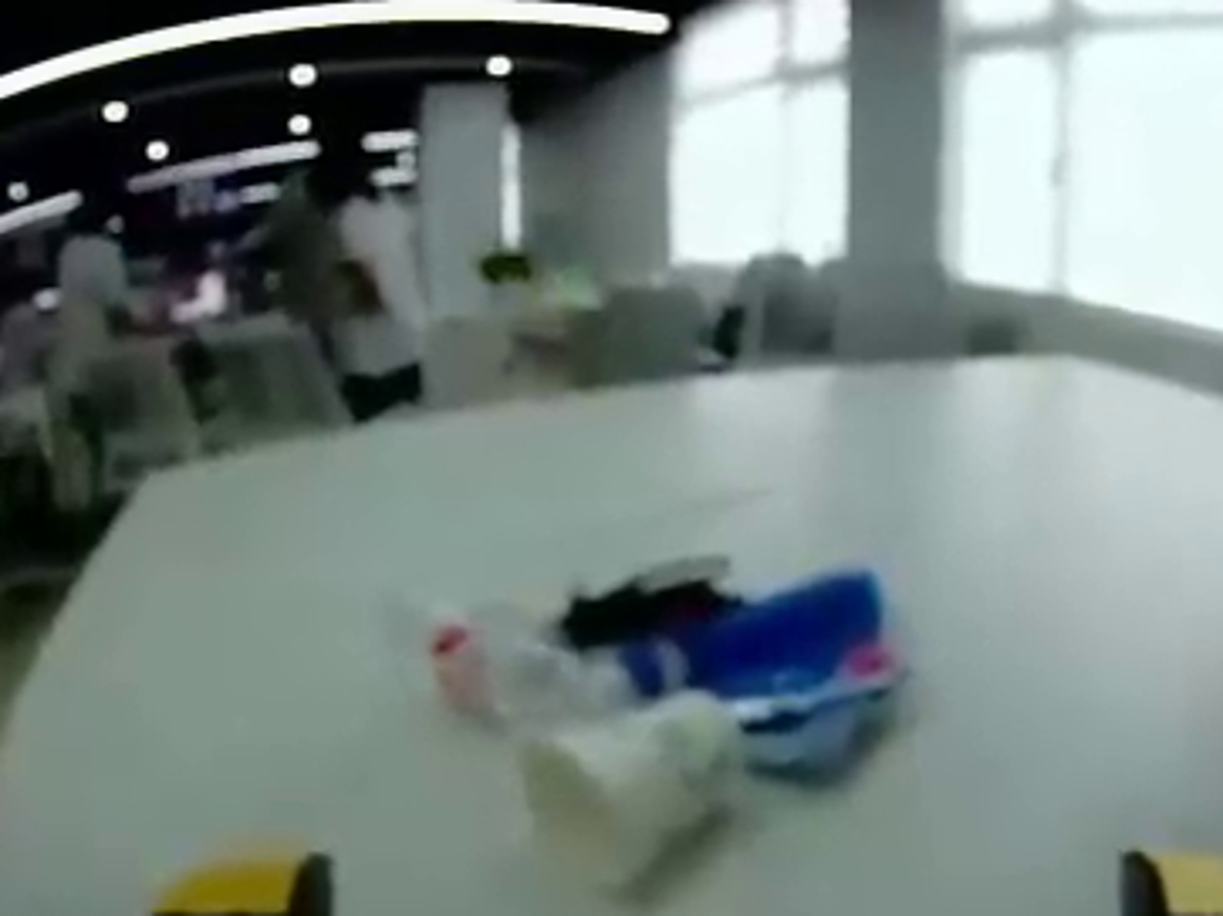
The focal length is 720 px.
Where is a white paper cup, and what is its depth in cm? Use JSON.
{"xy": [626, 785], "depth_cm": 27.2}
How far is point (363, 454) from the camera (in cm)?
89.7
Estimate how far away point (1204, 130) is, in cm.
168.8
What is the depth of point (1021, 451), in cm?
93.9
